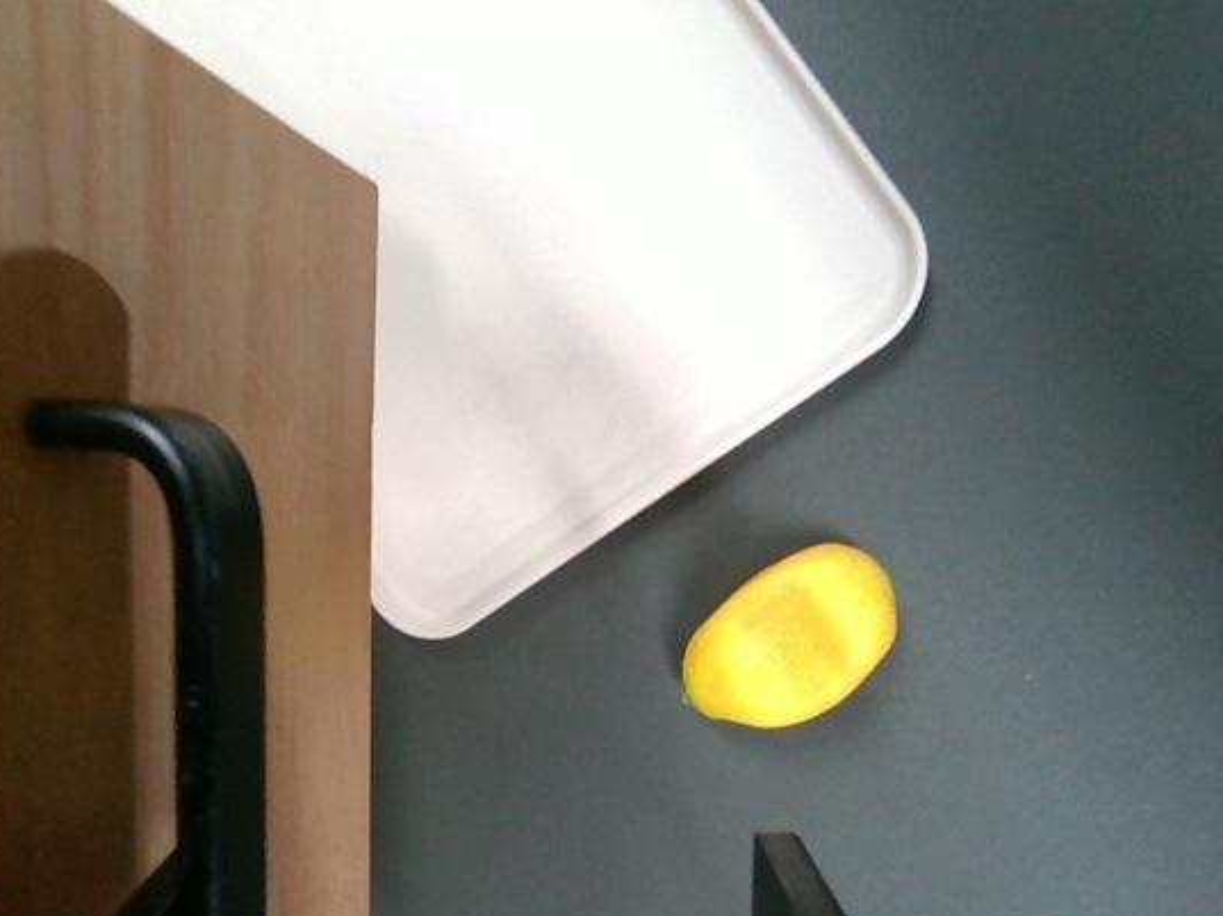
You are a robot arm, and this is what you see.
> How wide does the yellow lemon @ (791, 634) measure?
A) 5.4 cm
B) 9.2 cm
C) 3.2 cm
A
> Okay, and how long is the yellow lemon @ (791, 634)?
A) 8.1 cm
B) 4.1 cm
A
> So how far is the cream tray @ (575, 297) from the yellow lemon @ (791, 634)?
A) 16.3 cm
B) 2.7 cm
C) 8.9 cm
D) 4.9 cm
A
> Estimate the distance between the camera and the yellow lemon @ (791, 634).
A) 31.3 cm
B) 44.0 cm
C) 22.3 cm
A
